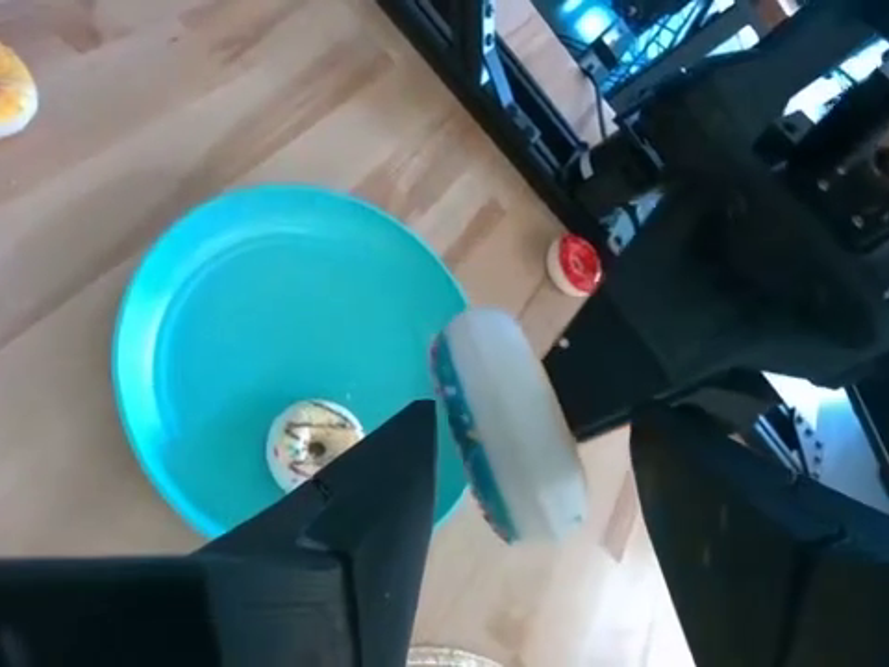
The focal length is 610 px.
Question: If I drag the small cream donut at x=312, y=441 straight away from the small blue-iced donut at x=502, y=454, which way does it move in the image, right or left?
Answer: left

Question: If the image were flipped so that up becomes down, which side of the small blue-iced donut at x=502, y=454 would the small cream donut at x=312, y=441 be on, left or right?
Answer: left

